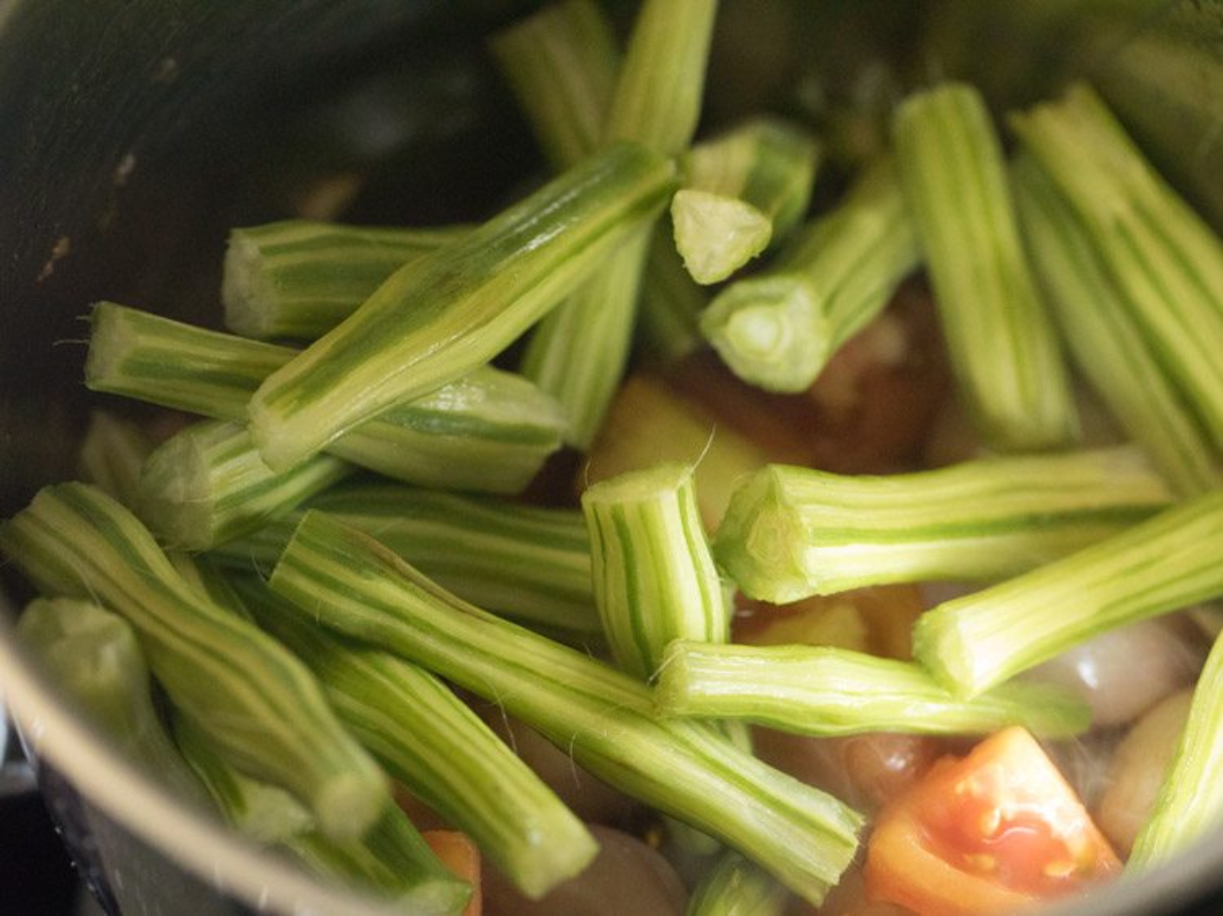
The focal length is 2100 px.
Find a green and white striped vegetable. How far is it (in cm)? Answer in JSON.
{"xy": [574, 708], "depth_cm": 26.3}
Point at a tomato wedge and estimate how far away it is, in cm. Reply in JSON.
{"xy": [987, 835], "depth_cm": 26.9}
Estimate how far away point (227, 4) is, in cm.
28.8
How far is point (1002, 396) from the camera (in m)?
0.31
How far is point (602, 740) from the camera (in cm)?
26.1
